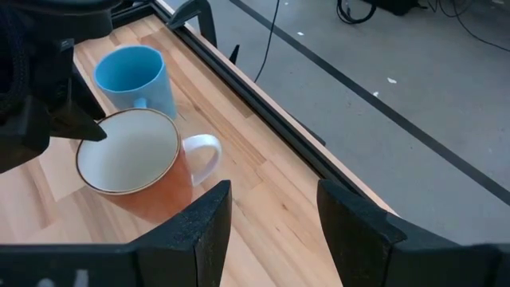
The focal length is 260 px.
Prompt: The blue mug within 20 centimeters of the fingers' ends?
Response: no

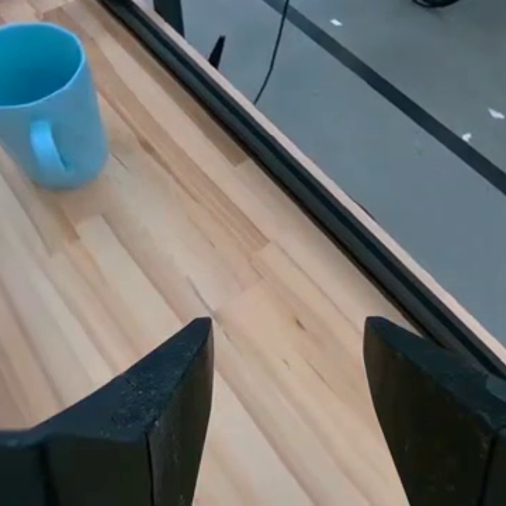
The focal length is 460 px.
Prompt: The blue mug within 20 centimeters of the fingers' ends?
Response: no

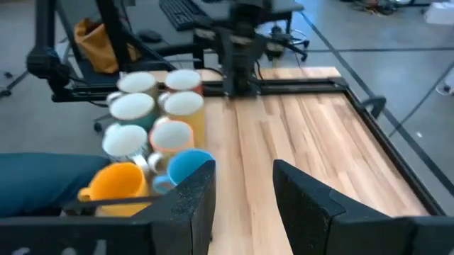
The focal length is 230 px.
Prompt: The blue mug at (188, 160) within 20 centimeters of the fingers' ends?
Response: no

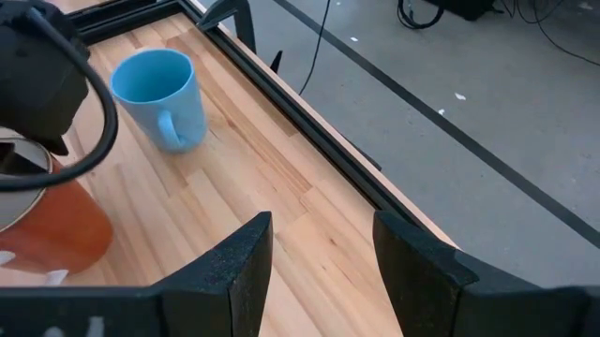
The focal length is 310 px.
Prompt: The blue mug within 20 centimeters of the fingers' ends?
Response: no

